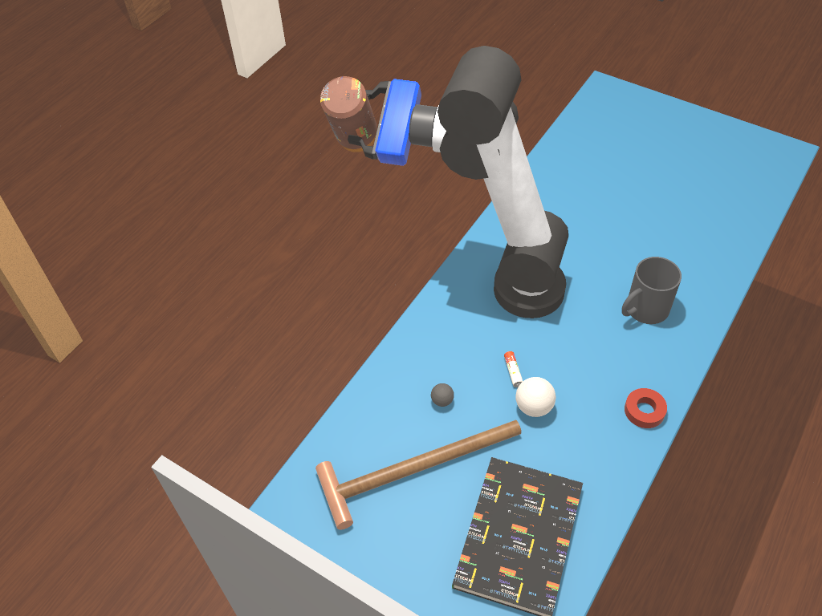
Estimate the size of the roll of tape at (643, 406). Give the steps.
True size ≈ 6.7 cm
Edge pixels: (626, 400), (665, 415)
Size in the image = √((665 - 626)² + (415 - 400)²) = 42 px
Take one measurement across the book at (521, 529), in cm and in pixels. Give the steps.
True size ≈ 22.2 cm
Edge pixels: (501, 603), (539, 470)
Size in the image = √((539 - 501)² + (603 - 470)²) = 138 px
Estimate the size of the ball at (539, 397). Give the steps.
True size ≈ 6.4 cm
Edge pixels: (515, 397), (555, 397)
Size in the image = 555 - 515 = 40 px
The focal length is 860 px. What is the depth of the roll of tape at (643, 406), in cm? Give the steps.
Depth = focal length · true size / size in the image = 860 · 6.7 / 42 = 137.2 cm
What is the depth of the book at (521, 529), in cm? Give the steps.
Depth = focal length · true size / size in the image = 860 · 22.2 / 138 = 138.3 cm
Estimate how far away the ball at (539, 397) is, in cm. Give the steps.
Depth = focal length · true size / size in the image = 860 · 6.4 / 40 = 137.6 cm
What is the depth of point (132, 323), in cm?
262.5
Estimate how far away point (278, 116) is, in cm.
320.3
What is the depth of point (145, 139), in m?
3.143
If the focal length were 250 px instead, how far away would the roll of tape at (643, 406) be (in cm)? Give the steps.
Depth = focal length · true size / size in the image = 250 · 6.7 / 42 = 39.9 cm
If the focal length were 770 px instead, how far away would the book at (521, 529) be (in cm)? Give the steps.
Depth = focal length · true size / size in the image = 770 · 22.2 / 138 = 123.9 cm
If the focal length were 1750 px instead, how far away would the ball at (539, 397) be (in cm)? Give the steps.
Depth = focal length · true size / size in the image = 1750 · 6.4 / 40 = 280.0 cm
